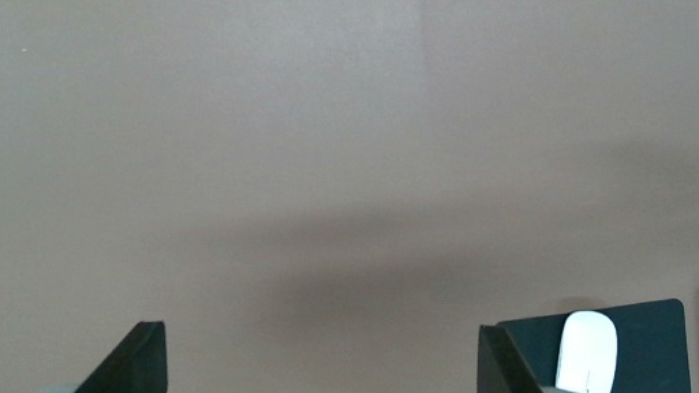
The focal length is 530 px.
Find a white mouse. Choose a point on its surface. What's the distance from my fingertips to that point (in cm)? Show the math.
Where the fingertips would meet: at (323, 336), depth: about 16.4 cm
White mouse: at (587, 352), depth: about 55.1 cm
Forward = object depth - fingertip depth = 55.1 - 16.4 = 38.7 cm
Right of the fingertips: about 25.3 cm
Down from the fingertips: about 16.4 cm
Total distance = sqrt(forward^2 + right^2 + down^2) = sqrt(38.7^2 + 25.3^2 + 16.4^2) = 49.1 cm
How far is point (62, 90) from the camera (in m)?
0.55
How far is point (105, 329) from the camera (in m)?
0.57
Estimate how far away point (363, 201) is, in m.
0.56
